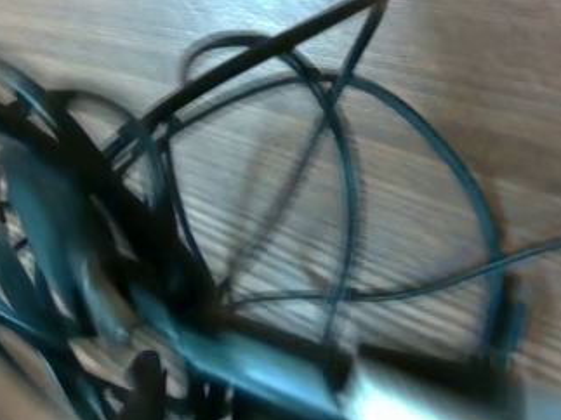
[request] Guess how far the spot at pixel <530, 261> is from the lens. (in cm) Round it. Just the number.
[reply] 19
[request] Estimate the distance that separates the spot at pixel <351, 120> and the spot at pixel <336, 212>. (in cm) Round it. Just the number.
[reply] 4
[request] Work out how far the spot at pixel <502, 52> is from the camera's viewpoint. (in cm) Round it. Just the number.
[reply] 18
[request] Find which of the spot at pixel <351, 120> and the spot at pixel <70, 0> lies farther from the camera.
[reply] spot at pixel <70, 0>
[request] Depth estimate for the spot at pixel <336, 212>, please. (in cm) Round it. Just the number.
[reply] 22
